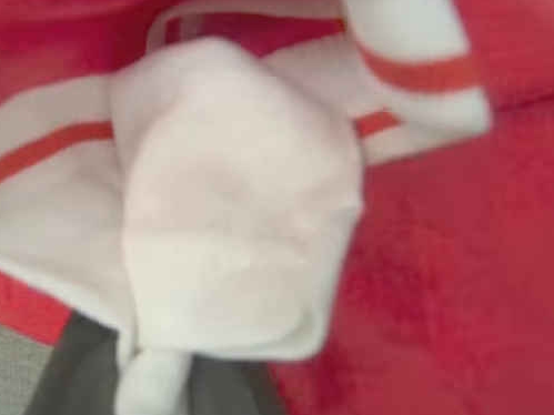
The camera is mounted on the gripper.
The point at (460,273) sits 0.16 m from the camera.
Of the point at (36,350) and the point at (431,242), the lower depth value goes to the point at (431,242).
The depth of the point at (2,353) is 0.21 m.
